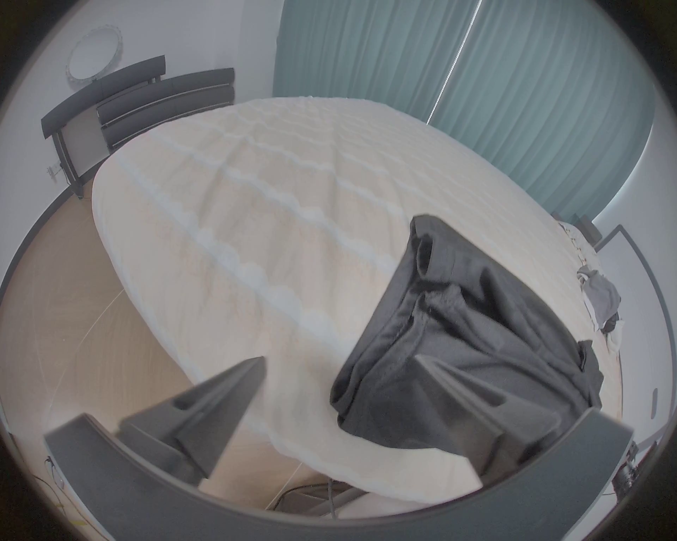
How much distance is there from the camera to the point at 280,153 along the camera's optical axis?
0.212 metres

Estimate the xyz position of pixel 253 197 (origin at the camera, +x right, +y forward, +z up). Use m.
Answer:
(-0.079, 0.156, 0.069)

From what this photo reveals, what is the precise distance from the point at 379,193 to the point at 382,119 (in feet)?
1.773

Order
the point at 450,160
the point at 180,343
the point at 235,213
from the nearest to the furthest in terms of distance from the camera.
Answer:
the point at 180,343, the point at 235,213, the point at 450,160

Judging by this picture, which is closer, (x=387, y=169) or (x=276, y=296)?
(x=276, y=296)

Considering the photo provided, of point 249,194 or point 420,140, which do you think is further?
point 420,140

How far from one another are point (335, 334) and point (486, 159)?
5.809 ft

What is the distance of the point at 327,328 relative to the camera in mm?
110

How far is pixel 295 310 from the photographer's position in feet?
0.367

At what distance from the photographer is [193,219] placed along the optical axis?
0.421 ft

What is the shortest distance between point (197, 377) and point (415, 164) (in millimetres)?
414

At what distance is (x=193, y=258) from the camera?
0.112 metres

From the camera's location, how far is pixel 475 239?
0.697 feet

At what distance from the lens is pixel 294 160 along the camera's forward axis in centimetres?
20.8

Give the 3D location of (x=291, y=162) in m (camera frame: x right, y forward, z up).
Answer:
(-0.058, 0.204, 0.135)

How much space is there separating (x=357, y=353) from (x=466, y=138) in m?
1.732

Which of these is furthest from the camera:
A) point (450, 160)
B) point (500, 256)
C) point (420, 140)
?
point (420, 140)

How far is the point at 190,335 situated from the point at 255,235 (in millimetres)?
84

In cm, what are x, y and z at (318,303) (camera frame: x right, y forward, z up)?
(-1.2, 11.8, -2.1)

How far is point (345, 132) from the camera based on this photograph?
318 mm

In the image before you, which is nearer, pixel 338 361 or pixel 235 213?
pixel 338 361

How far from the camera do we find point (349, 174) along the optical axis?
0.217 meters

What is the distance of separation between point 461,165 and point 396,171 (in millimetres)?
366
